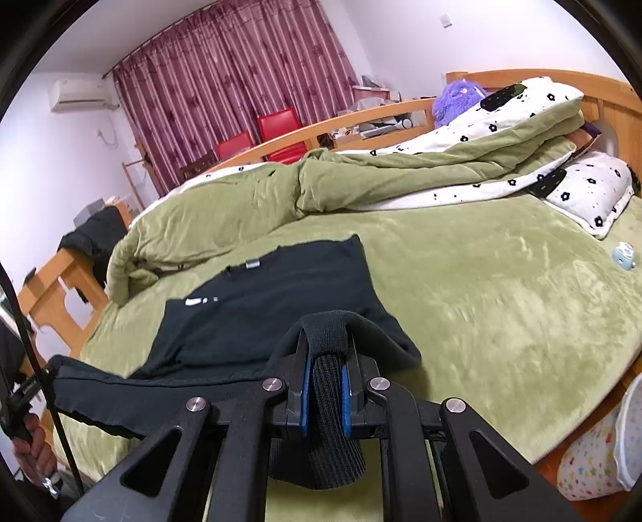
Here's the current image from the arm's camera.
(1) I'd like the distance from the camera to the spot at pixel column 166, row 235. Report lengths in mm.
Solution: 756 millimetres
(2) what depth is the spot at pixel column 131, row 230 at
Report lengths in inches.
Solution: 28.6 inches
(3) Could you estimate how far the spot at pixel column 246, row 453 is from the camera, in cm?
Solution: 5.0 centimetres
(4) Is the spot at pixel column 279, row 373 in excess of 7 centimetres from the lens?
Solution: yes
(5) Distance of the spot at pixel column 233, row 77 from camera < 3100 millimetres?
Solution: yes
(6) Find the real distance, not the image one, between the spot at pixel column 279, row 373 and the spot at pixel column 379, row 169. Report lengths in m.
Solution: 0.663 metres
